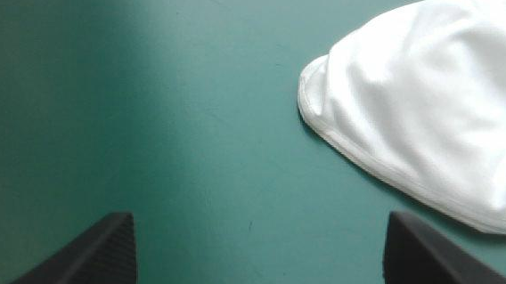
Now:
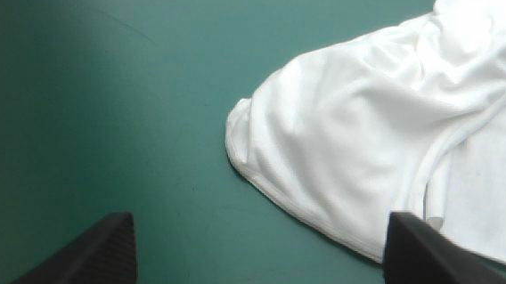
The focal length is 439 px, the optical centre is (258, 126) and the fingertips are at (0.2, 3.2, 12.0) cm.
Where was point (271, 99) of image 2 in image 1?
[351, 50]
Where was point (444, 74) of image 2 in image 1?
out of view
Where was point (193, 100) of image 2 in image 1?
[264, 60]
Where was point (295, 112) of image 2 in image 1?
[379, 61]
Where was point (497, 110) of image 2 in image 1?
out of view
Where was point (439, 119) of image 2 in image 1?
out of view
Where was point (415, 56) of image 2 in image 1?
out of view
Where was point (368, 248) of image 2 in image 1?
[468, 211]
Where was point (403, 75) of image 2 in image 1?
out of view
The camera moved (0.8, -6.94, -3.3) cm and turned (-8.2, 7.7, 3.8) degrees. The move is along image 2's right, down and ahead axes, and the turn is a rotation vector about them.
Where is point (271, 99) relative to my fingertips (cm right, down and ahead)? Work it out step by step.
Match in image 1: (351, 50)
Lens distortion: small
With the camera's turn undone = (351, 50) rotated by (8.2, -7.7, -3.8) degrees = (286, -19)
Parallax in y = -19 − 99 = -118 px
Pixels from centre = -19 − 126 = -145 px
Depth = (focal length × move down − pixels from centre × move ahead) / parallax = (439 × (-6.94) − (-145) × (-3.3)) / (-118) = (-3046.66 − 478.5) / (-118) = -3525.16 / (-118) = 29.9 cm
Right of the camera = (x − centre x) × depth / focal length = (271 − 258) × 29.9 / 439 = 0.9 cm
Down from the camera = (y − centre y) × depth / focal length = (99 − 126) × 29.9 / 439 = -1.8 cm
From the fingertips = (right, down, depth) − fingertips = (0.9, -1.8, 29.9) − (0.2, 3.2, 12.0) = (0.7, -5.0, 17.9) cm
Between the fingers? no
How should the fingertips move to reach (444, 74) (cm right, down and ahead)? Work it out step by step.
Match in image 1: out of view, so can't triangulate
Depth ≈ 30.7 cm
Right of the camera = (x − centre x) × depth / focal length = (444 − 258) × 30.7 / 439 = 13.0 cm
Down from the camera = (y − centre y) × depth / focal length = (74 − 126) × 30.7 / 439 = -3.6 cm
From the fingertips = (right, down, depth) − fingertips = (13.0, -3.6, 30.7) − (0.2, 3.2, 12.0) = (12.8, -6.8, 18.7) cm
Between the fingers? no
